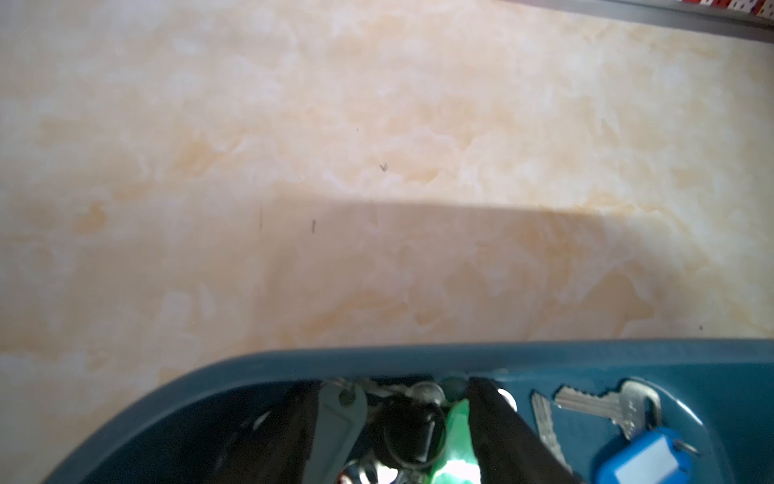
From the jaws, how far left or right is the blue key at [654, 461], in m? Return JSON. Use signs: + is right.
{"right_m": 0.116}

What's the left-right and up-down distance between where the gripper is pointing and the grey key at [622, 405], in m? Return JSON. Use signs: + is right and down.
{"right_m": 0.108, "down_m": 0.035}

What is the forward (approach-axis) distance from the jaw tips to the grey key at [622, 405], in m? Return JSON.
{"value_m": 0.018}

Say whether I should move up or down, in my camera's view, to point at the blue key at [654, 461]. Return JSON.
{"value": "down"}

